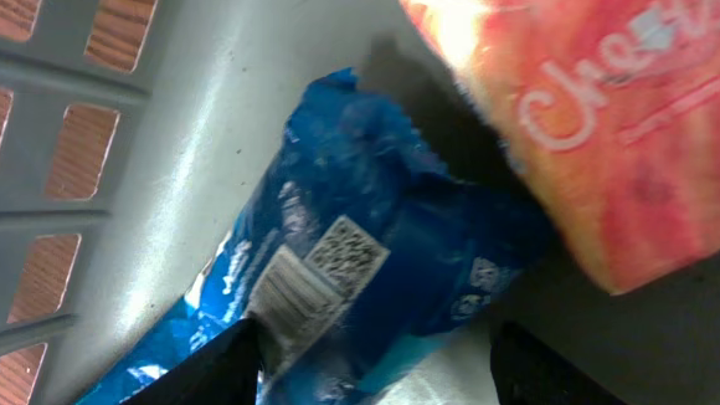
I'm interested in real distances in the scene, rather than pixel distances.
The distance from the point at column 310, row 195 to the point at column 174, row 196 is 6 cm.
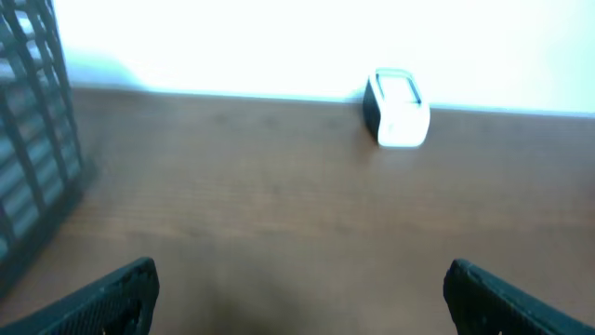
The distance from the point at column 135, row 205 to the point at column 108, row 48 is 32 cm.
